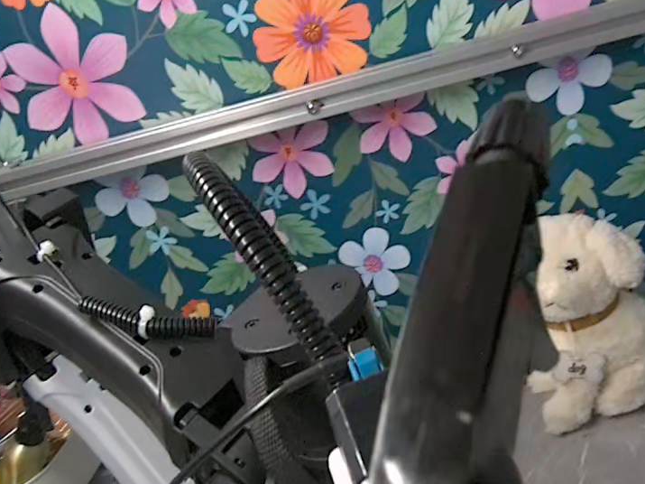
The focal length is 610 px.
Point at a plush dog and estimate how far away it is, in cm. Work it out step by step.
Location: (612, 339)
Edges: (604, 415), (615, 226)
Size in pixels = sqrt((615 - 604)^2 + (415 - 226)^2) = 189 px
Real size: about 19.8 cm
Distance from the camera = focal length * real size / size in pixels = 610 * 19.8 / 189 = 63.9 cm
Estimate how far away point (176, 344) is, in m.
0.36
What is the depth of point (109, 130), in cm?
66.0
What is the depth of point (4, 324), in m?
0.41
